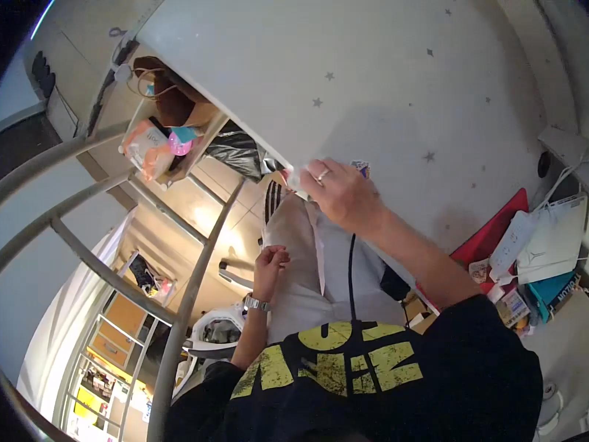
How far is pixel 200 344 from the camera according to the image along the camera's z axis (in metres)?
0.836

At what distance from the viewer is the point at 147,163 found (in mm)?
435

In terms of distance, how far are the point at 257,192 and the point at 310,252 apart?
1.807ft

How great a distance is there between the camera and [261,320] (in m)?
0.453

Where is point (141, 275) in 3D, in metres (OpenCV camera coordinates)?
(-1.168, 0.393, 1.394)

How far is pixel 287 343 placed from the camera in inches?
10.85

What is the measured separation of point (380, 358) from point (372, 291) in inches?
12.52

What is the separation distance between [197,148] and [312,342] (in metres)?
0.521

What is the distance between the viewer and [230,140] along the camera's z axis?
673 mm

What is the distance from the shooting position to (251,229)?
1275mm

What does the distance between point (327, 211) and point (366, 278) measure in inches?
13.07

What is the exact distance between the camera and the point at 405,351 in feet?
0.698

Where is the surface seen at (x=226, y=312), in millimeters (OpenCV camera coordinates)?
(-328, 426, 976)

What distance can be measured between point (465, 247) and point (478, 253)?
60 millimetres

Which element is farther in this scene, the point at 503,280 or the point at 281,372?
the point at 503,280

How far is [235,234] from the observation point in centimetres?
129.3

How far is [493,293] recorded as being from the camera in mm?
461

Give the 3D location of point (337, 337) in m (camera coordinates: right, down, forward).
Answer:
(0.058, 0.164, 0.286)

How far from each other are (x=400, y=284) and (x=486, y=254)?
0.847 ft
